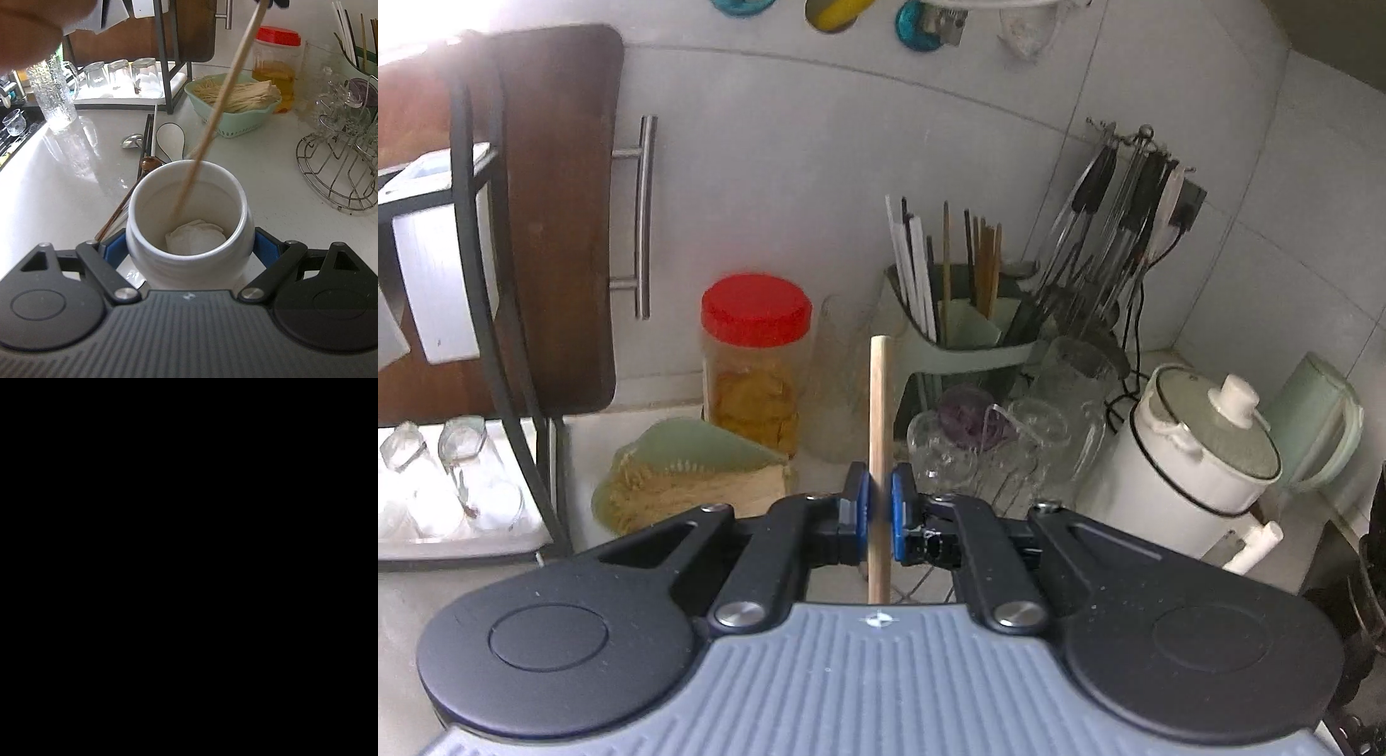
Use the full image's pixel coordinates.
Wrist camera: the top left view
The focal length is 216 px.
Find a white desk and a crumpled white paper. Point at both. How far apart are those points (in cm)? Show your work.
White desk: at (273, 186), depth ≈ 28.5 cm
Crumpled white paper: at (195, 240), depth ≈ 14.5 cm
Offset in the image plane ≈ 11.8 cm
Depth offset = 28.5 − 14.5 = 14.0 cm
Total distance = √(offset in the image plane² + depth offset²) = √(11.8² + 14.0²) = 18.3 cm
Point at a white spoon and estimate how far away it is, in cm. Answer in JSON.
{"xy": [171, 138], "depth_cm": 34.1}
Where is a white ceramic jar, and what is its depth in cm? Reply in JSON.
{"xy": [186, 221], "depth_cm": 15.6}
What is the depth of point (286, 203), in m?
0.27
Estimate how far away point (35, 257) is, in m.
0.07
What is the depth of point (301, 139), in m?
0.35
